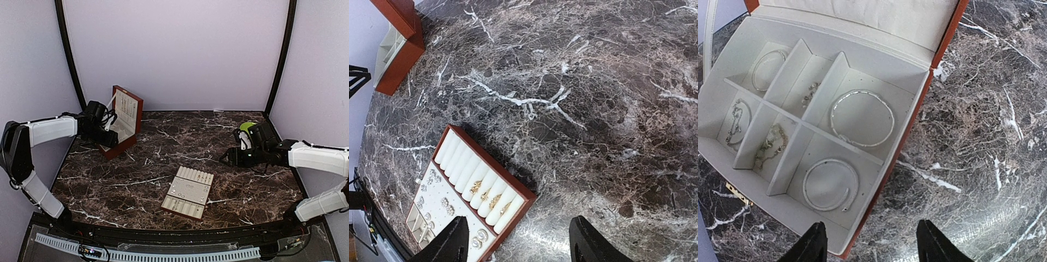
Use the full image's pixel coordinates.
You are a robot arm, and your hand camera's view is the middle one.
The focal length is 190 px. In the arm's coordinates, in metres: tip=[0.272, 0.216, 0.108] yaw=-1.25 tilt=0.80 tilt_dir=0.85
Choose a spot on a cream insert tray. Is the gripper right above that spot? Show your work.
Cream insert tray: pixel (453, 158)
Where the gripper would land: (564, 201)
Offset right in the picture: about -0.140 m
Offset up in the picture: about 0.048 m
Picture right, in the arm's axes = (cos(yaw), sin(yaw)) = (cos(-1.25), sin(-1.25)) = (0.315, -0.949)
Picture up, in the arm's axes = (-sin(yaw), cos(yaw)) = (0.949, 0.315)
Move = offset right * picture right + offset up * picture up = -0.140 * (0.315, -0.949) + 0.048 * (0.949, 0.315) = (0.001, 0.148) m
Target = tip + move = (0.272, 0.216) + (0.001, 0.148) = (0.273, 0.364) m
Length of the move = sqrt(0.001^2 + 0.148^2) = 0.148 m
Lined up (within 0.02 m)? 0.148 >= 0.02, so no
